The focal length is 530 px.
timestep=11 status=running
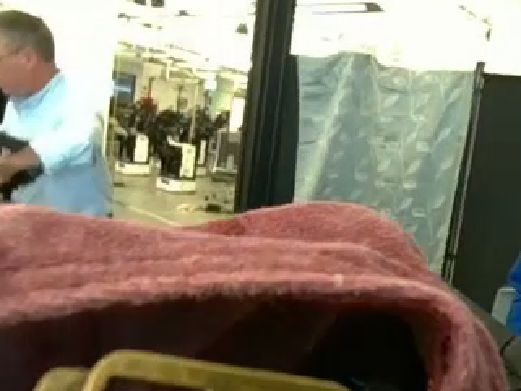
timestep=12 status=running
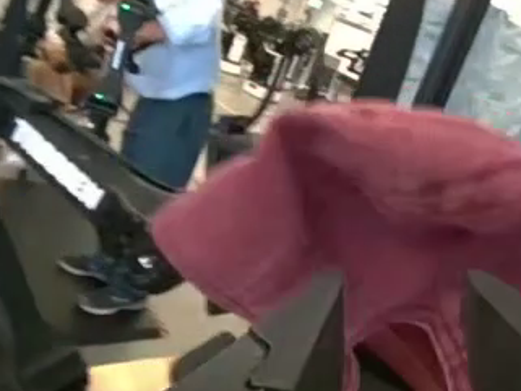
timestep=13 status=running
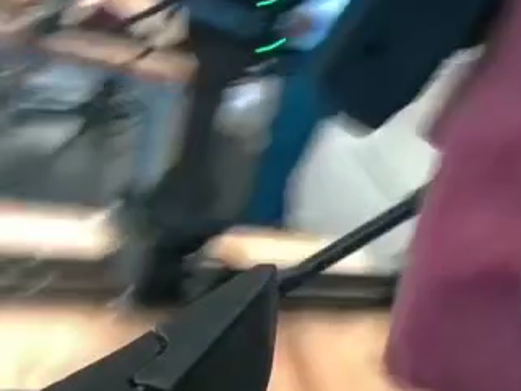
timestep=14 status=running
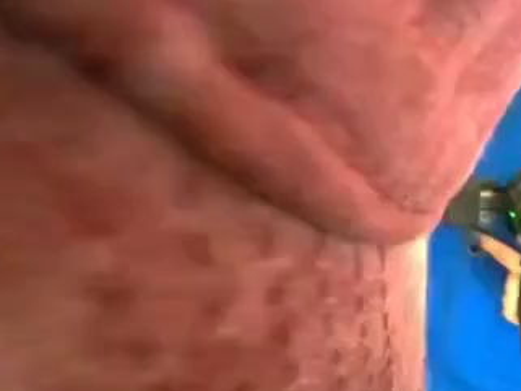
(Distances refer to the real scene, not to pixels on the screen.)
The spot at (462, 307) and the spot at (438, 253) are 0.08 m apart.
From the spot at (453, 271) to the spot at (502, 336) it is 0.11 m.
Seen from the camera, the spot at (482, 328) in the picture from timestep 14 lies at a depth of 0.65 m.
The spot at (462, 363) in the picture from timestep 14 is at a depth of 0.67 m.
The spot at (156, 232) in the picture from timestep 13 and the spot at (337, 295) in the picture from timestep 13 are 0.29 m apart.
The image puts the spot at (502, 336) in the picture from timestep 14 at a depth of 0.63 m.
